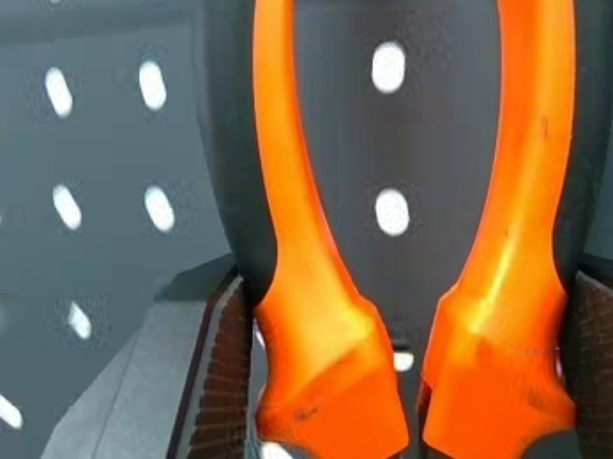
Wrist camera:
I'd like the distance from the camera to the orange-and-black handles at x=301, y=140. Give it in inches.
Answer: 3.2 inches, roughly.
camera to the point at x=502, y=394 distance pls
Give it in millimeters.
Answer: Around 82 millimeters.
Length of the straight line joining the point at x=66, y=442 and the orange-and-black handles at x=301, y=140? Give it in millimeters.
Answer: Around 40 millimeters, point to point.
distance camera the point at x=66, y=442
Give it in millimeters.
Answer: About 65 millimeters from the camera.
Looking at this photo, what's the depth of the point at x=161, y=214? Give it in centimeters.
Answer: 13.3 centimeters or so.
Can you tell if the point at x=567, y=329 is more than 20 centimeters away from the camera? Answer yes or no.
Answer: no
